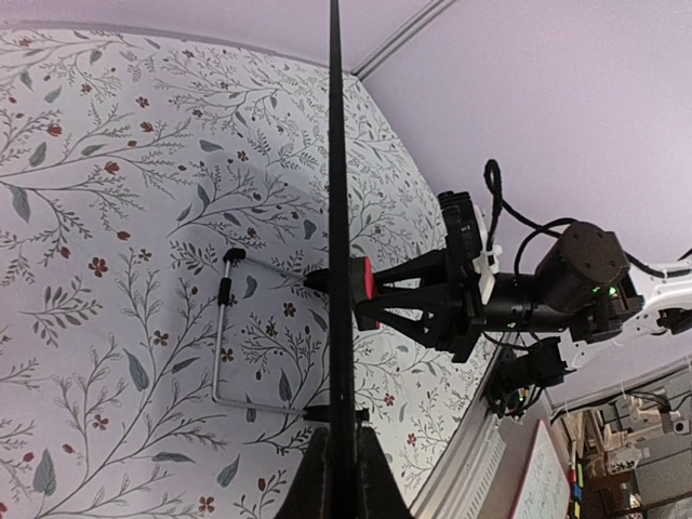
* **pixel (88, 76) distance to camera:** 31cm
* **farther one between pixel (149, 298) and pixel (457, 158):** pixel (457, 158)
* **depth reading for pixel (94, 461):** 19cm
